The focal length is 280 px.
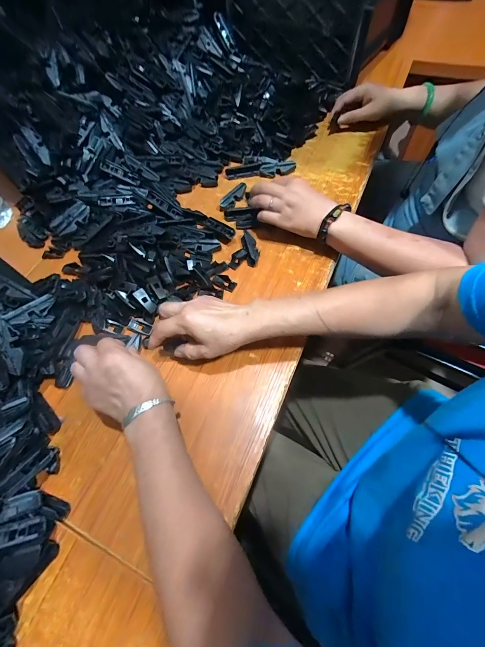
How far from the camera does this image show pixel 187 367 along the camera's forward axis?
16.25 inches

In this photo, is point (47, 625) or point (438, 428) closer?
point (438, 428)

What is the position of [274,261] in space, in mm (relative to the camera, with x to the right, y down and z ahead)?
(54, -107, 490)

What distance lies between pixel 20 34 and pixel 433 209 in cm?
78.9

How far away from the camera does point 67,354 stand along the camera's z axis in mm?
419

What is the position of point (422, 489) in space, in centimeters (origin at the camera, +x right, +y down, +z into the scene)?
(16.1, 14.8, 25.3)

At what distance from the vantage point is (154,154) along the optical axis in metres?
0.583

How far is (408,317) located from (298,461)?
11.60 inches

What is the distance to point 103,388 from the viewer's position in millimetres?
325

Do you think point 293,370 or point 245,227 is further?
point 245,227

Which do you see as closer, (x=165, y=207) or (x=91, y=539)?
(x=91, y=539)

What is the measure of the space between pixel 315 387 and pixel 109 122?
663 mm

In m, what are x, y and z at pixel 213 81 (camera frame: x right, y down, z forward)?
(-0.067, -0.564, 0.662)

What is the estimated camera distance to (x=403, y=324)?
1.056 feet

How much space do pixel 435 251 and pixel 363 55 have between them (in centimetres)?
71.2

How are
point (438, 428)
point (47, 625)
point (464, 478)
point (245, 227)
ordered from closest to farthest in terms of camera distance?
point (464, 478) → point (438, 428) → point (47, 625) → point (245, 227)

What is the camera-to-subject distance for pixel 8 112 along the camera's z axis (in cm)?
51.9

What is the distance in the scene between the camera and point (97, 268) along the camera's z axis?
1.608 ft

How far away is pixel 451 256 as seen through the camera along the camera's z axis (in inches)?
14.86

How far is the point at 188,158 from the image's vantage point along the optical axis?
23.49 inches

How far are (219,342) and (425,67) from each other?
1.023 m

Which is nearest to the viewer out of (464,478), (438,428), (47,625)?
(464,478)

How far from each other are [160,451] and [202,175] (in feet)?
1.725
